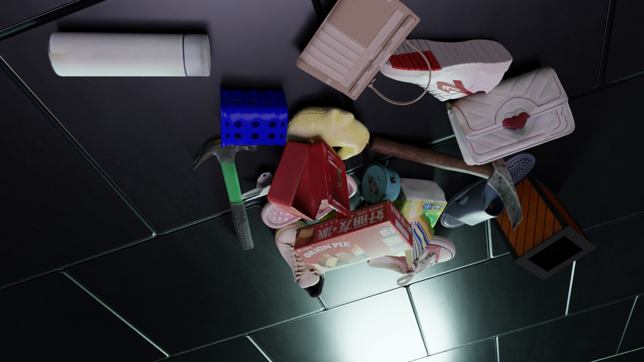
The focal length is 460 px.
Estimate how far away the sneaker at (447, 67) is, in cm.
82.8
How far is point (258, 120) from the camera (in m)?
0.779
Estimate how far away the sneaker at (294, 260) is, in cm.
111.2
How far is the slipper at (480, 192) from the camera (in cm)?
107.5
